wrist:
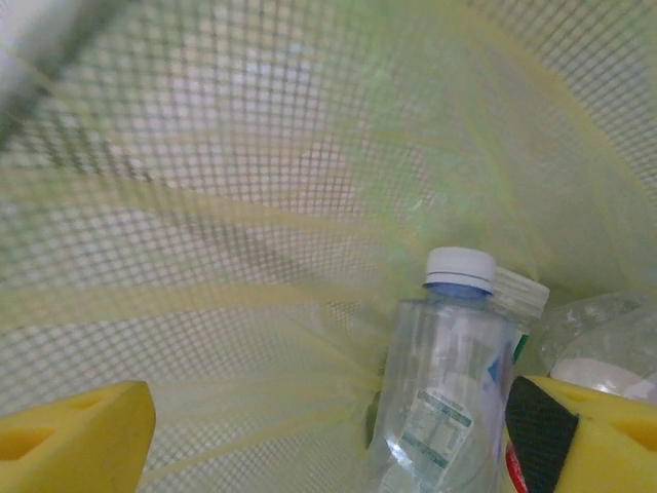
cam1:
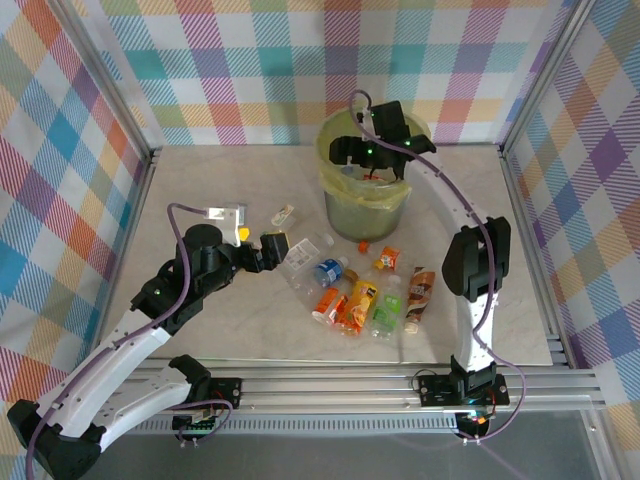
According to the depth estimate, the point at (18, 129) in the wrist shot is 77mm from the camera.
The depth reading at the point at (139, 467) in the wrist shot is 87mm.
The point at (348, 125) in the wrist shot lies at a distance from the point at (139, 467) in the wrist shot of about 96mm.
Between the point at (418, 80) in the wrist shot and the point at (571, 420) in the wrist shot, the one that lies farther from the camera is the point at (418, 80) in the wrist shot.
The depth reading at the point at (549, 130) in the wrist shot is 119mm.
